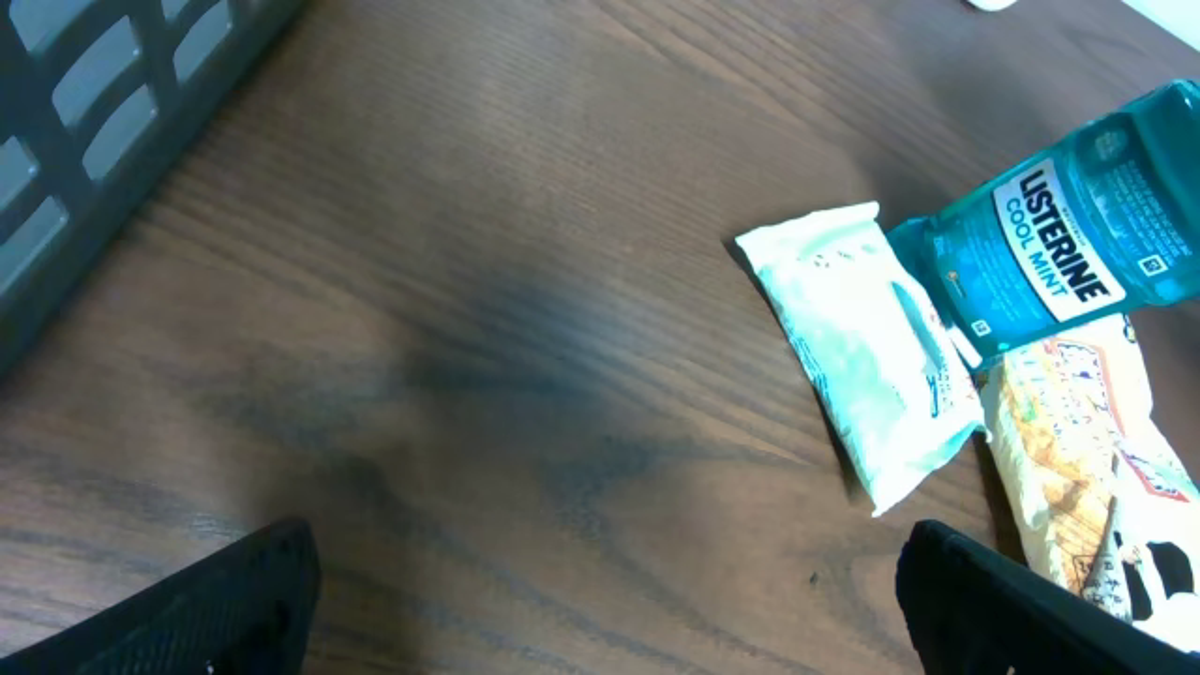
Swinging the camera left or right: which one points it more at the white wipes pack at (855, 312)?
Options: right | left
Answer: right
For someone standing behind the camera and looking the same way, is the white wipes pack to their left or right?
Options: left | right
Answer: right
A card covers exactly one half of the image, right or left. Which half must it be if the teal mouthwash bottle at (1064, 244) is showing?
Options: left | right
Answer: left
